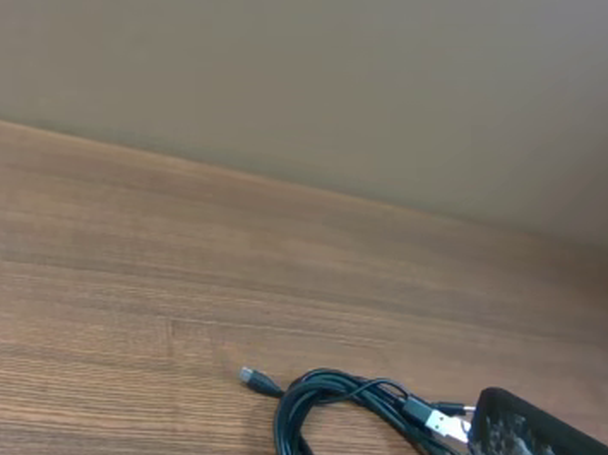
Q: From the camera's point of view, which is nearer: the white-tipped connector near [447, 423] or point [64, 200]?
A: the white-tipped connector near [447, 423]
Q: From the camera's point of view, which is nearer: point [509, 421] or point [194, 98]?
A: point [509, 421]
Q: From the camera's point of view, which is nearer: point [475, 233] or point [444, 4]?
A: point [444, 4]
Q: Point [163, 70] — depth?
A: 57.4 centimeters
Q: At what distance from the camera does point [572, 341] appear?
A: 58.5 centimeters
